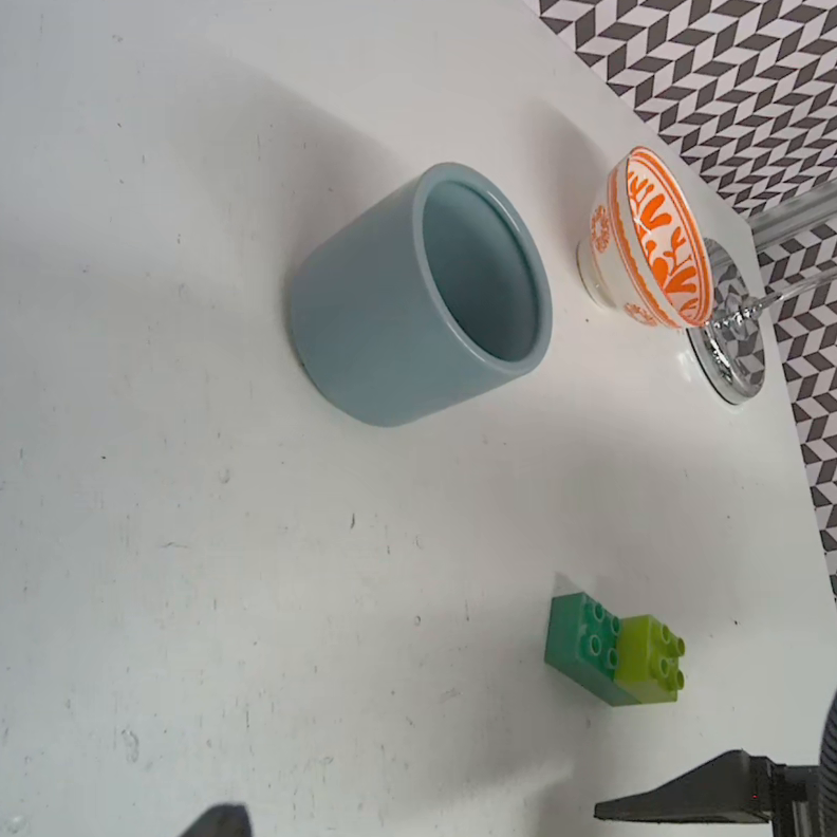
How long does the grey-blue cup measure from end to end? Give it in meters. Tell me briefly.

0.10 m, roughly.

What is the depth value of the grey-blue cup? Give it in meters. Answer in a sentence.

It's roughly 0.24 m from the lens.

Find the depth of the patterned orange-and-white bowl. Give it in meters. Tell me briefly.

Estimated at 0.43 m.

